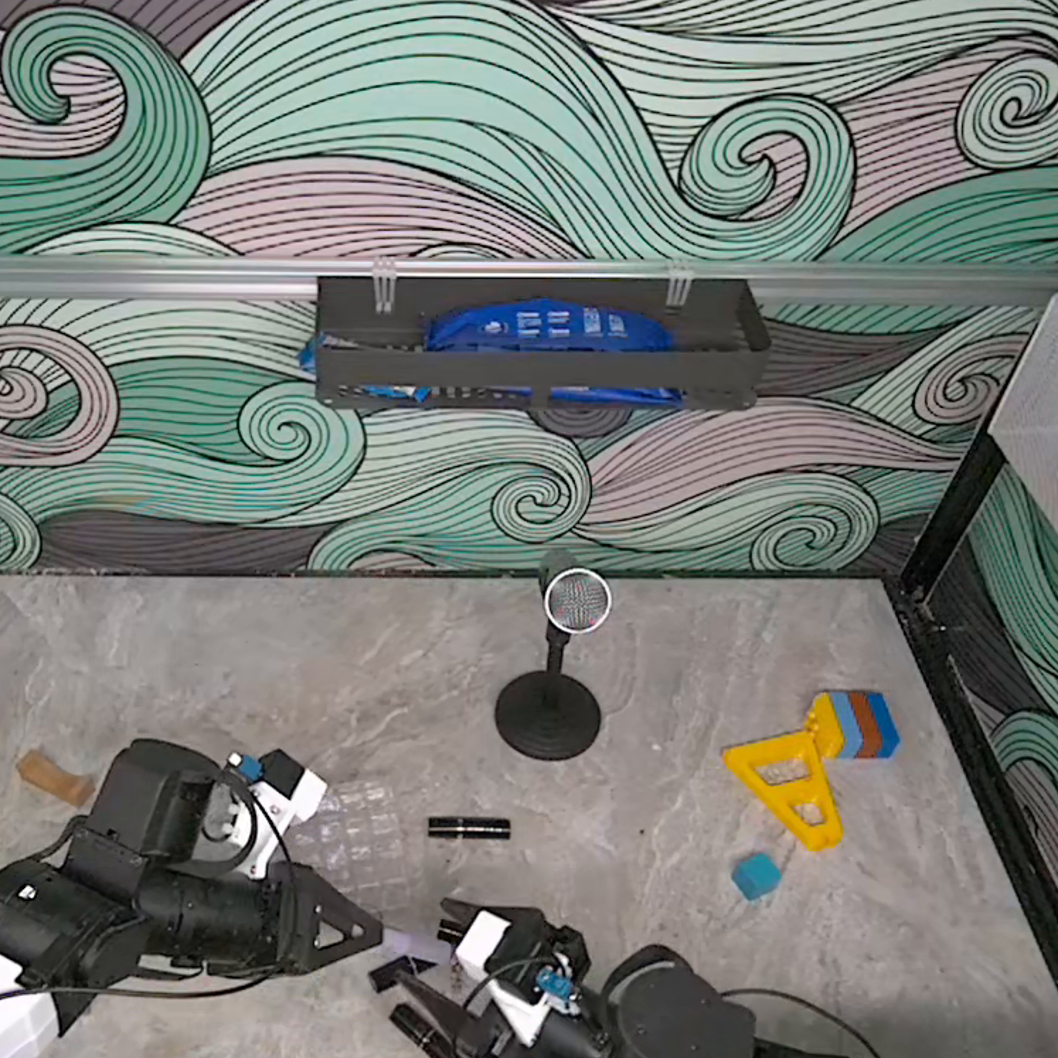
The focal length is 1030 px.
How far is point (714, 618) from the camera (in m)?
1.21
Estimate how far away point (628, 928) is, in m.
0.94
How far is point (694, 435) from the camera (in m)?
1.14
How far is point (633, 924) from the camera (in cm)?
94.7
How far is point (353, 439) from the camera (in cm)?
114.0
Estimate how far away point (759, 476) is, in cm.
118.8
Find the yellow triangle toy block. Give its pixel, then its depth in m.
(791, 772), 1.065 m
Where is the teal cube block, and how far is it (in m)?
(757, 877), 0.972 m
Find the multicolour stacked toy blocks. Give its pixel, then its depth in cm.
(866, 725), 107.0 cm
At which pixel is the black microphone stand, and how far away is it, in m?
(548, 714), 1.092 m
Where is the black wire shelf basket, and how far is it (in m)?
(395, 343), 0.959 m
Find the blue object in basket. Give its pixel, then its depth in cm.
(502, 327), 94.5 cm
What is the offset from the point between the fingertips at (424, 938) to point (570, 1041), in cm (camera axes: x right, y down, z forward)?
8.5, 3.9, -8.4
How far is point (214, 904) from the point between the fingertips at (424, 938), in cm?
15.4
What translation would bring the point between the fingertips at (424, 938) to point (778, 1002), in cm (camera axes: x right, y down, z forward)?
20.0, 0.7, -11.0
